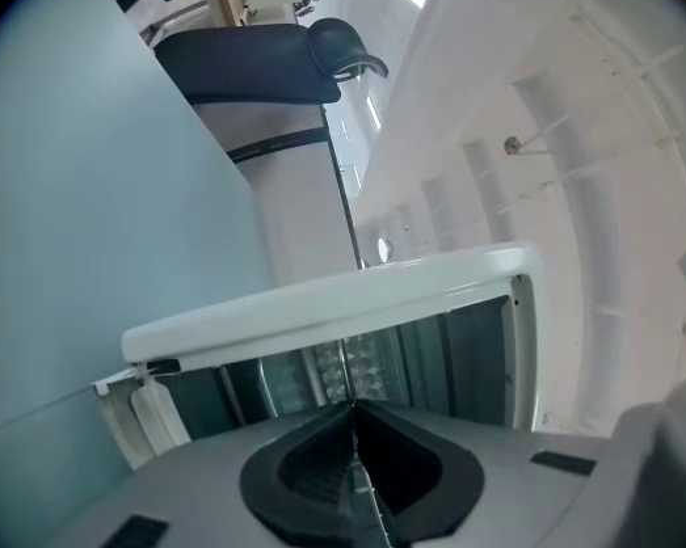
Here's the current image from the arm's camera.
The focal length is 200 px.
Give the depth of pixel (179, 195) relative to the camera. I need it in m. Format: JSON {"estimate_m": 0.186}
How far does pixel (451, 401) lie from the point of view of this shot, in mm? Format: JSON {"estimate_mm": 145}
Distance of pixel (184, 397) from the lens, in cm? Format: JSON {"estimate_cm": 9.0}
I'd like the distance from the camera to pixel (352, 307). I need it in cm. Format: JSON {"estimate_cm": 8.0}
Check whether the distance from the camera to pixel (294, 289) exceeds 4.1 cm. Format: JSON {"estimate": true}
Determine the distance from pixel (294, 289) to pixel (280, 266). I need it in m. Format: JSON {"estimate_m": 0.467}
